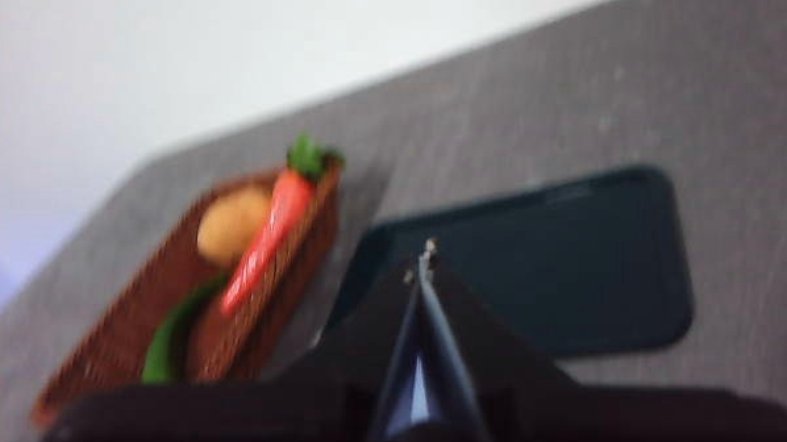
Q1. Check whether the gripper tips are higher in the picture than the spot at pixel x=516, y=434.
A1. Yes.

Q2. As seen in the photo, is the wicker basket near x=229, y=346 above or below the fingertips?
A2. The wicker basket near x=229, y=346 appears below the fingertips in the photo.

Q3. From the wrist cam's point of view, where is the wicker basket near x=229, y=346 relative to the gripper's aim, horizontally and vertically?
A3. Slide 13.7 cm left and 21.1 cm down.

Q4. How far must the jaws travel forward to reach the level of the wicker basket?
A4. The wicker basket is 24.5 cm ahead.

